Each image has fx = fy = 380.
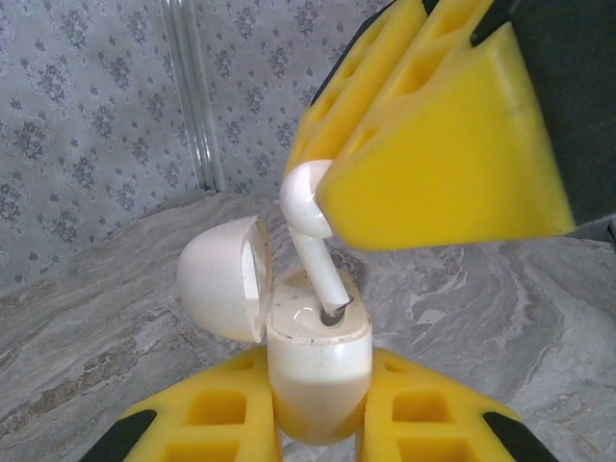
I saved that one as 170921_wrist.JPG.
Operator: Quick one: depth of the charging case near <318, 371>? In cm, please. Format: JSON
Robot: {"answer_cm": 6.3}
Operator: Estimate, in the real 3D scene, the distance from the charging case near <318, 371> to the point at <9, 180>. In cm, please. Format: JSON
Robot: {"answer_cm": 58.4}
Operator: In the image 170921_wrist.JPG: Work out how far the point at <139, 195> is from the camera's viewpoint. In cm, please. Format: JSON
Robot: {"answer_cm": 67.7}
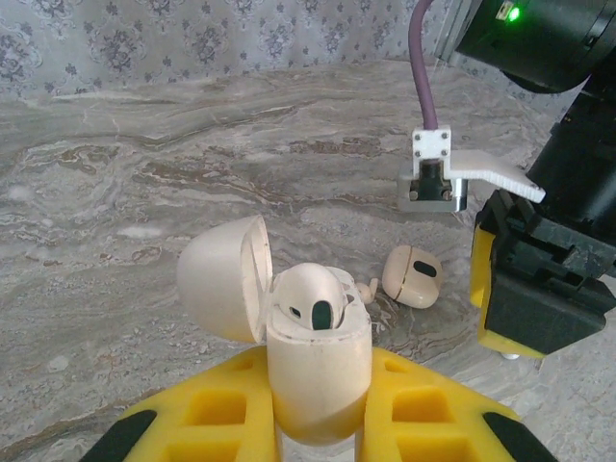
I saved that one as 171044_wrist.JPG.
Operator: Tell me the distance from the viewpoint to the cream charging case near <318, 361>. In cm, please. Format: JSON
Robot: {"answer_cm": 6.3}
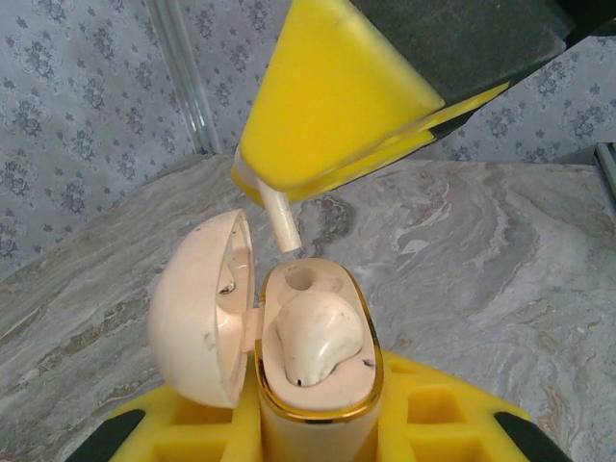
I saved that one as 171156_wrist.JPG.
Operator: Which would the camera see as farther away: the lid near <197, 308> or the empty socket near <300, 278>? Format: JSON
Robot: {"answer": "empty socket"}
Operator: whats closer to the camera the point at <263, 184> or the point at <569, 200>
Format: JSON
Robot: {"answer": "point at <263, 184>"}
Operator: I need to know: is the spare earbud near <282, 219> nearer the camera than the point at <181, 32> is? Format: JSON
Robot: {"answer": true}
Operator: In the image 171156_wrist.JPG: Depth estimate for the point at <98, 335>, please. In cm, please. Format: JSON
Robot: {"answer_cm": 38.0}
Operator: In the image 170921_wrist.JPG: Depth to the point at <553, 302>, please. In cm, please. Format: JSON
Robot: {"answer_cm": 40.3}
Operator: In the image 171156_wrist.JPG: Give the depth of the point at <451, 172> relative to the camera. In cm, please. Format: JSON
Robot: {"answer_cm": 55.4}
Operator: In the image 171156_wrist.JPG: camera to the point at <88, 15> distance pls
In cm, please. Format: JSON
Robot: {"answer_cm": 59.1}
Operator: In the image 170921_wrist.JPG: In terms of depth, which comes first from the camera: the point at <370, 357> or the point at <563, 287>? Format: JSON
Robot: {"answer": "point at <370, 357>"}
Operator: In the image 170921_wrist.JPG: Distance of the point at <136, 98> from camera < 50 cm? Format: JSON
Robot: {"answer": false}
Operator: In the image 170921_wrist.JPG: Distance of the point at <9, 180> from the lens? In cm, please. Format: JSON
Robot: {"answer_cm": 48.4}
